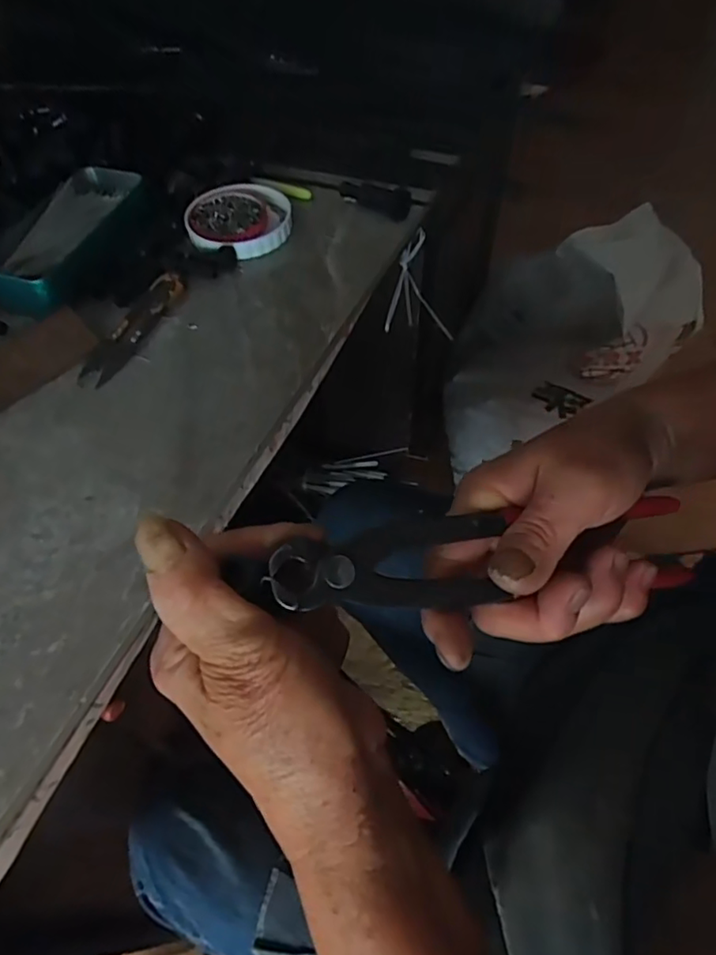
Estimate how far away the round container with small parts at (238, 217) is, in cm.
51.5
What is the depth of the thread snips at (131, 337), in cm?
44.2
